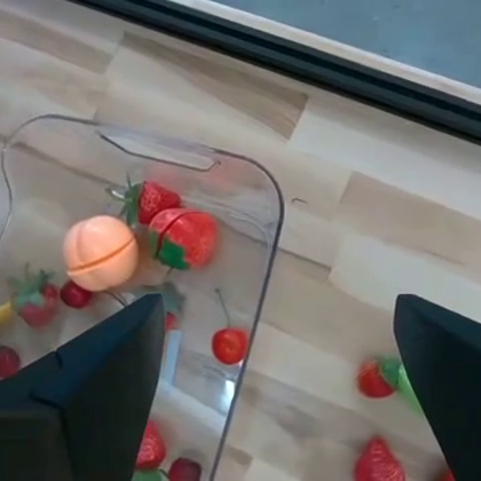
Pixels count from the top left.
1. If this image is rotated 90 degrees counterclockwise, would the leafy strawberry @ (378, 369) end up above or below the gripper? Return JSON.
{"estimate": "above"}
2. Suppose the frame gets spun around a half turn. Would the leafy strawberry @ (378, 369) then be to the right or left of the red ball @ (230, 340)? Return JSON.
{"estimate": "left"}
